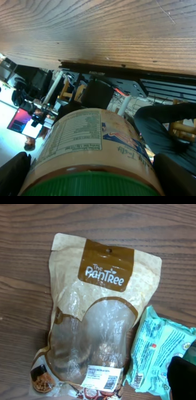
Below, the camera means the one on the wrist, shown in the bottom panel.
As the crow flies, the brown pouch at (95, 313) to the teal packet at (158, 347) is 9.8 cm.
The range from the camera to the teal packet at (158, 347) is 25.0 cm.
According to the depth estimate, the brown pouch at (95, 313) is 23.6 cm from the camera.
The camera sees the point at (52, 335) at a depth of 23.1 cm.
